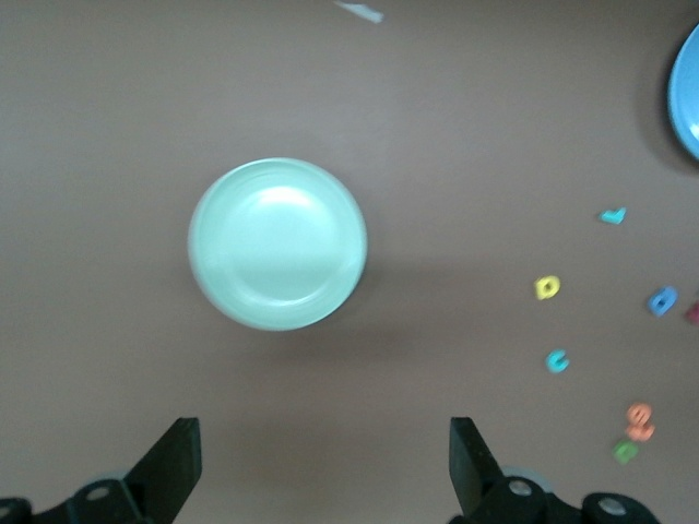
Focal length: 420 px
- To grab the mint-green plate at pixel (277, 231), do I steer left or right? Answer in a sentence.
- Compared with the jaws, the mint-green plate is off to the left.
- How far does the arm still need to advance before the fingertips are even with the mint-green plate? Use metres. Answer in a sentence.
- The gripper's remaining advance to be level with the mint-green plate is 0.347 m.
